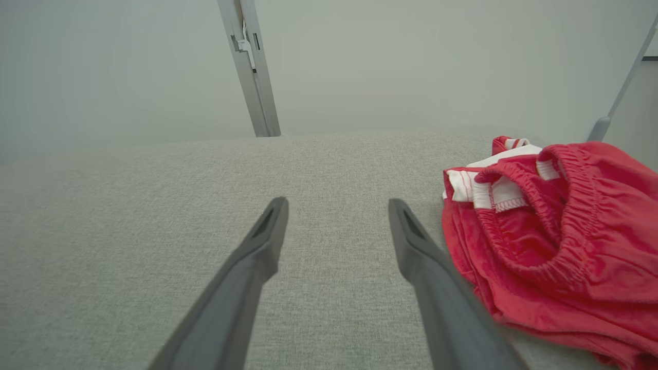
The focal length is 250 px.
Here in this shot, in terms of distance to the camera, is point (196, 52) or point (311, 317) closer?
point (311, 317)

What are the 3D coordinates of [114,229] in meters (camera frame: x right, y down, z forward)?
(-0.222, 0.047, 0.256)

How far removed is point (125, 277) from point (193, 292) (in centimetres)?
6.9

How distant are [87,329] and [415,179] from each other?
1.038 feet

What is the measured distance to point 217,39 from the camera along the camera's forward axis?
1.991ft

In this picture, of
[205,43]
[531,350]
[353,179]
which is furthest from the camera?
[205,43]

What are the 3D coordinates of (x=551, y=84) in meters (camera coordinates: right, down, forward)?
(0.598, -0.267, 0.663)

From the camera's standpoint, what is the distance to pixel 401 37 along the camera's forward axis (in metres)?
0.60

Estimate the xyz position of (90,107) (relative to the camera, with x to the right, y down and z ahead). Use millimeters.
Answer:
(-676, -217, 692)

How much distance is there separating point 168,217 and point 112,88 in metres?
0.65

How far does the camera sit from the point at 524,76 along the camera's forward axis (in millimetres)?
652

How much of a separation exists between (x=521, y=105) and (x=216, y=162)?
0.79 m

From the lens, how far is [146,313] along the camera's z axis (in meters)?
0.18

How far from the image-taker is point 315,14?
1.896 feet

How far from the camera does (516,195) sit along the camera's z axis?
0.18 metres

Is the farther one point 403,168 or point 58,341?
point 403,168

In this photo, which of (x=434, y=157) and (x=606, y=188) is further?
(x=434, y=157)

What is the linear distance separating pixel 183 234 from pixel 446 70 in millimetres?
686

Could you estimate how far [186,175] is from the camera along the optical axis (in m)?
0.33

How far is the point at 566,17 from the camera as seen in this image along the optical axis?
22.67 inches

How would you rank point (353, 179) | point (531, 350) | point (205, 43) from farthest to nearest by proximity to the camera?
point (205, 43)
point (353, 179)
point (531, 350)

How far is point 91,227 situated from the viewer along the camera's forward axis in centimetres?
26.3
